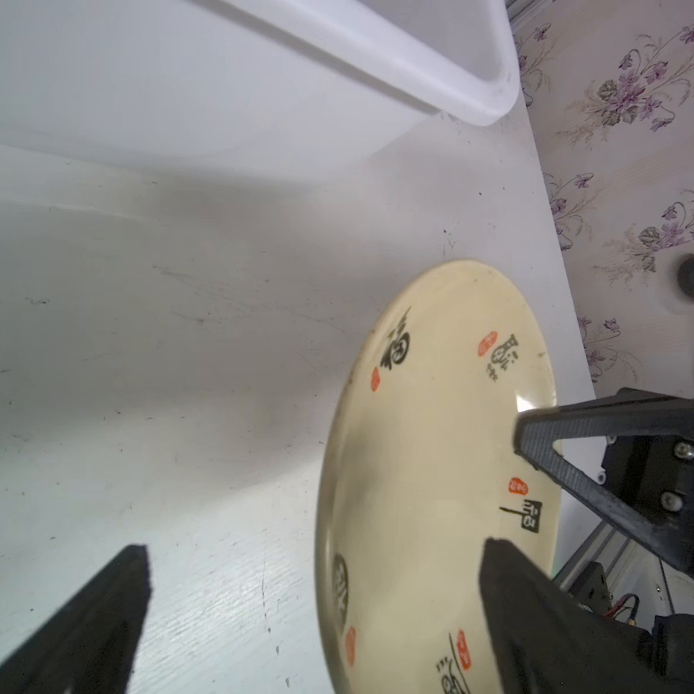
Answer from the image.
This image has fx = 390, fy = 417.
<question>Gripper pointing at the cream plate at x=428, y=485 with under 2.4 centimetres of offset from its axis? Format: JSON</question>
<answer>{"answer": false}</answer>
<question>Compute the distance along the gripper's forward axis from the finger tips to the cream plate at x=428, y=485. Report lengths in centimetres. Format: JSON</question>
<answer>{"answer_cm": 4.9}</answer>
